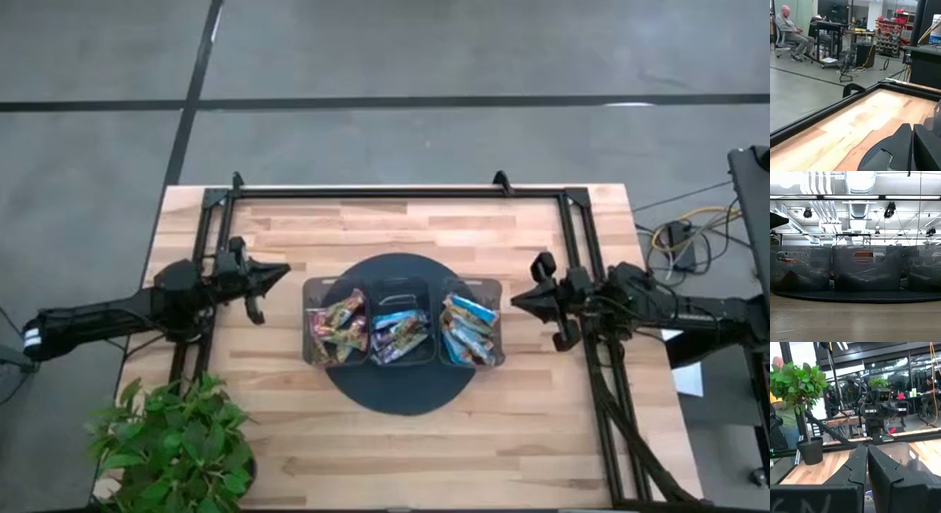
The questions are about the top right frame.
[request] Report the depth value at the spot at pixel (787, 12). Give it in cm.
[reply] 419.7 centimeters
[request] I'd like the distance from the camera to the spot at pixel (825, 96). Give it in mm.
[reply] 2391 millimeters
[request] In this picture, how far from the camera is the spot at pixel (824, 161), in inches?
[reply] 14.8 inches
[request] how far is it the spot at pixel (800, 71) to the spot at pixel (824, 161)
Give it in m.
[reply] 2.876 meters
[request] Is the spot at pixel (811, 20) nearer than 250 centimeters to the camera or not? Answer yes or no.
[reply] no
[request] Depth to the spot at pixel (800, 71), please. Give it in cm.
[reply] 313.9 centimeters
